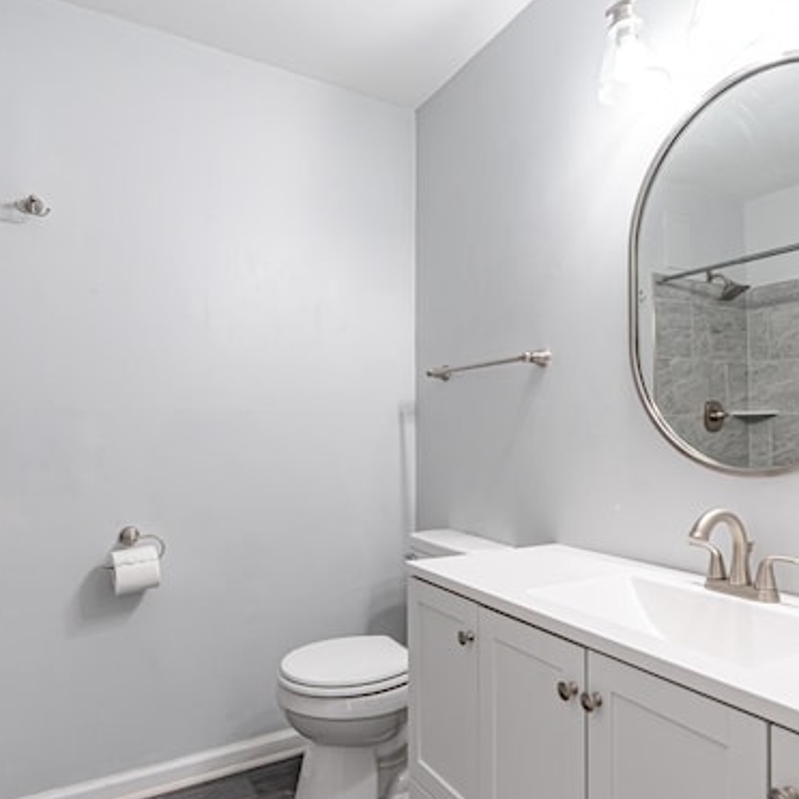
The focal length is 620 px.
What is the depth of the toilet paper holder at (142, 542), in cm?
199.2
